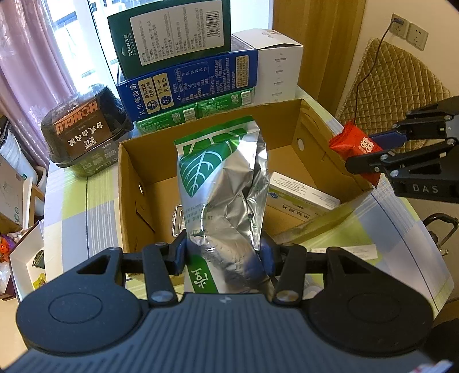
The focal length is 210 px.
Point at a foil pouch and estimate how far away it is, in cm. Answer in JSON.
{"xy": [222, 163], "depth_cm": 14.0}
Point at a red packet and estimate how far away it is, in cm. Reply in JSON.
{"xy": [351, 143], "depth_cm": 17.8}
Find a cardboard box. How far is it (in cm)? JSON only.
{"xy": [279, 53], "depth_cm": 40.5}
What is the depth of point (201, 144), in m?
0.153
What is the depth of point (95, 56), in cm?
108.8
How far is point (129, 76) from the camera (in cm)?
30.8
